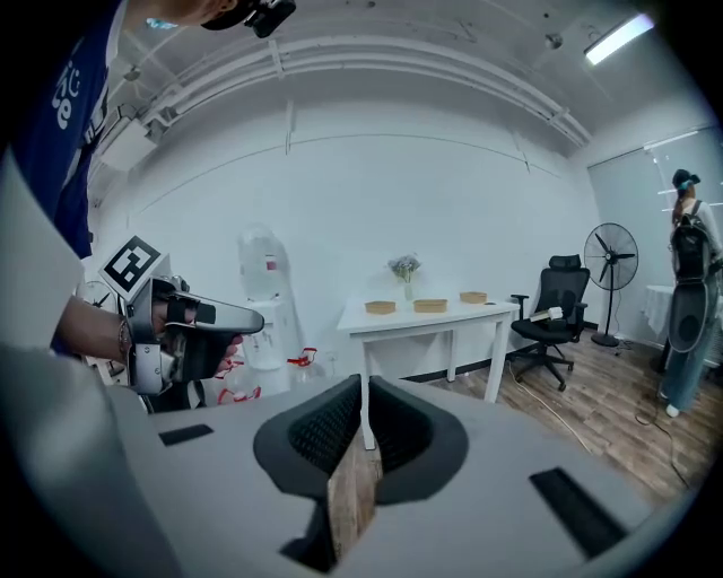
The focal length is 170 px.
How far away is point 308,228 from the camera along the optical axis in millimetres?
1213

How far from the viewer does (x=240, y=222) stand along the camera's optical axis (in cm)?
115.7

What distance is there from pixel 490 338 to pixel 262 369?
192.9 cm

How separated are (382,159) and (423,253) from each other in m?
0.853

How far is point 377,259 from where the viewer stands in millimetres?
1270

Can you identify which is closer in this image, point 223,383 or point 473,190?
point 223,383

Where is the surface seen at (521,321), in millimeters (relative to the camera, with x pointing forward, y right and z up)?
(1220, 1417, -273)

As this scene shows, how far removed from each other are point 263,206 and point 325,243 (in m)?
0.618

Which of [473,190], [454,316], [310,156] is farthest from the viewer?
[473,190]

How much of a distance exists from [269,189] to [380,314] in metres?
1.313

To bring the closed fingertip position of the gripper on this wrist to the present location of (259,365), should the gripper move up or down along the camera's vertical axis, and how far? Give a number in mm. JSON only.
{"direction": "down", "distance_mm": 436}

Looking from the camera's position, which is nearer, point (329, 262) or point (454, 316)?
point (454, 316)

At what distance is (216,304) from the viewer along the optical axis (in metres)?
0.141

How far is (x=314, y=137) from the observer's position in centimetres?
113.2

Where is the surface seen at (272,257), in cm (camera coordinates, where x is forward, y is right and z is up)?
(107.2, -64.1, 23.0)

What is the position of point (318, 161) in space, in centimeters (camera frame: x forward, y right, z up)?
(115.9, -39.1, 105.4)

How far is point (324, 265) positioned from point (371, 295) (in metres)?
0.416

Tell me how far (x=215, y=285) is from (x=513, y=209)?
291.7cm

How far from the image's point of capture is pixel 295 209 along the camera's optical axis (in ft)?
3.900

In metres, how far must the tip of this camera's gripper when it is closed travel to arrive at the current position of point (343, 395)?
0.021

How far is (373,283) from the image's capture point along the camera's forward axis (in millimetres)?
1286

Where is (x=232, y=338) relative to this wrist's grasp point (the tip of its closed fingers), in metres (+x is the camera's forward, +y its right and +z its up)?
(0.059, -0.150, -0.002)

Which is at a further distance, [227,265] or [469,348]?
[469,348]

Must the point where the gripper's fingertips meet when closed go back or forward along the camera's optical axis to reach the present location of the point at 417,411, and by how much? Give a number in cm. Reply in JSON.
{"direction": "back", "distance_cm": 4.2}

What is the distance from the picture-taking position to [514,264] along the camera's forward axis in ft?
4.444

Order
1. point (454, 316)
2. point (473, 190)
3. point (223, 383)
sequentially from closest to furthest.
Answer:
point (454, 316) → point (223, 383) → point (473, 190)

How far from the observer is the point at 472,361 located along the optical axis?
1.397 meters
